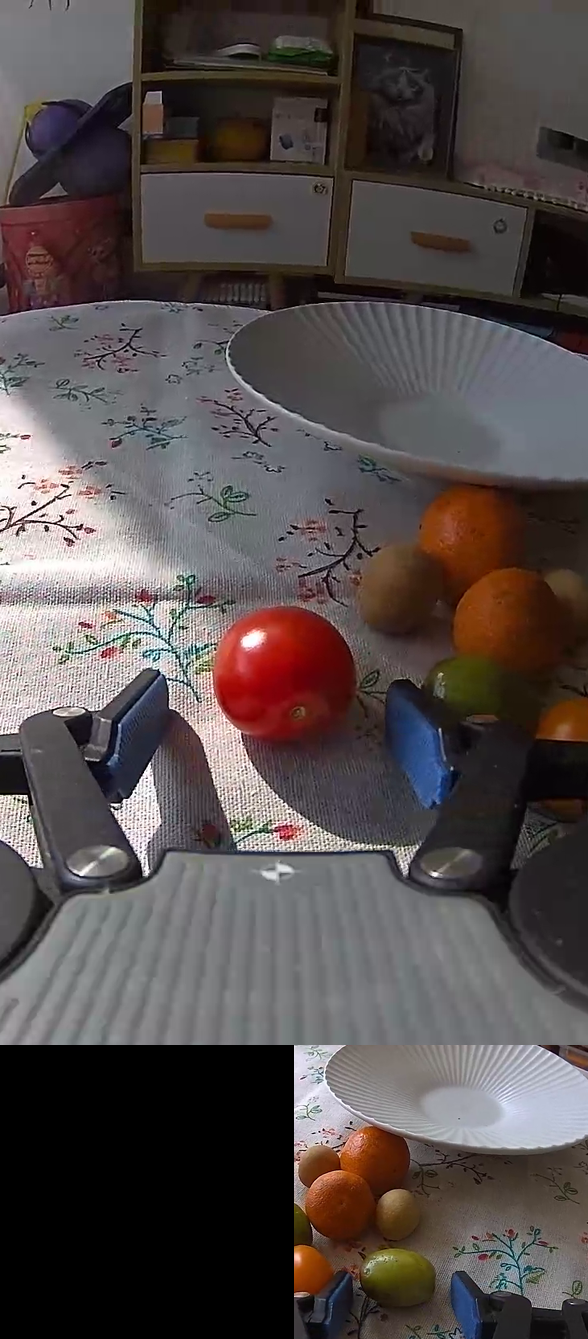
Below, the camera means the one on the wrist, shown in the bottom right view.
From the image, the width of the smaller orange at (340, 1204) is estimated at 3.8 centimeters.
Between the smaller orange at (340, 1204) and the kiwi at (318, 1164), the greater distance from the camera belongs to the kiwi.
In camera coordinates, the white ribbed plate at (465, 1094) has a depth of 27.4 centimeters.
